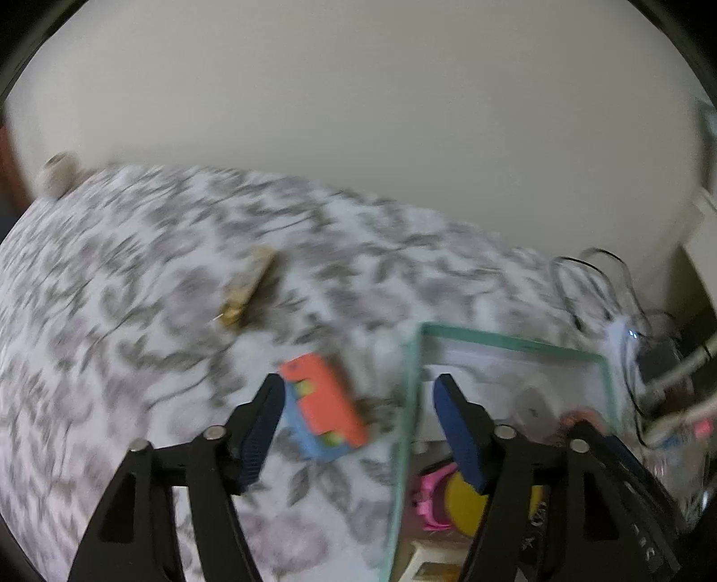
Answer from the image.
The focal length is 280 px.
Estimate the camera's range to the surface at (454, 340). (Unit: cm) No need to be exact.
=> About 20 cm.
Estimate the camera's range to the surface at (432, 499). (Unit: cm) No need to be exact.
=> About 13 cm.
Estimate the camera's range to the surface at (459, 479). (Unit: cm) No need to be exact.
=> About 10 cm.
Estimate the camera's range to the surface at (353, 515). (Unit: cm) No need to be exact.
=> About 14 cm.
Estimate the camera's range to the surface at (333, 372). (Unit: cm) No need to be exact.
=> About 19 cm.
